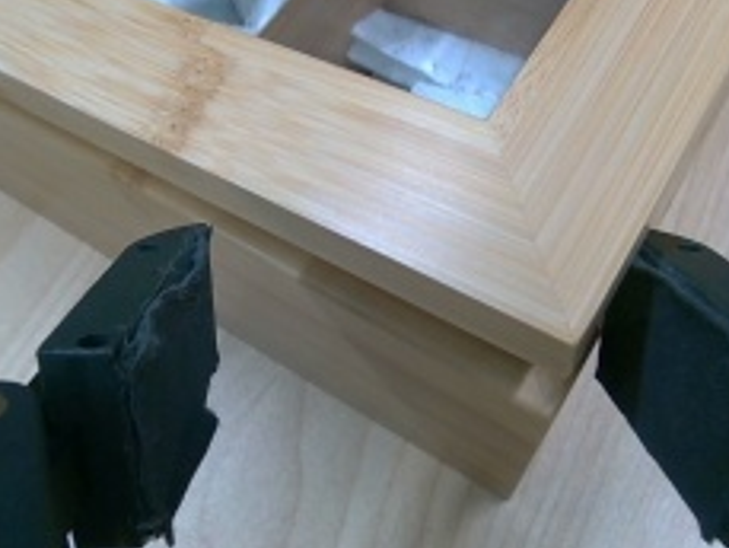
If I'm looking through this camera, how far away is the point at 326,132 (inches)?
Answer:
3.7 inches
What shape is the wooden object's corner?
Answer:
It is a square, right-angled corner.
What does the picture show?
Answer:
Two black gripper fingers are positioned around the corner of a light wooden box with whitish items inside, resting on a pale wood-grain surface.
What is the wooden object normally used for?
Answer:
Holding or storing small items.
